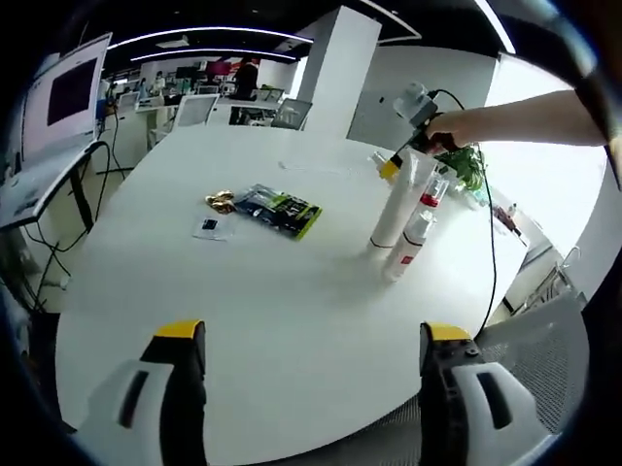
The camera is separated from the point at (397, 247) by 26.8 centimeters.
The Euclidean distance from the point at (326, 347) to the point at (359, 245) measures 19.6 centimeters.
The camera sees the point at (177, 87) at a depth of 281.6 centimeters.
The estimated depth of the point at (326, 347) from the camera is 19.7 centimeters.
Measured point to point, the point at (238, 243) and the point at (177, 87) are 495.3 centimeters apart.
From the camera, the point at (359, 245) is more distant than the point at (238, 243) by 6.5 centimeters.
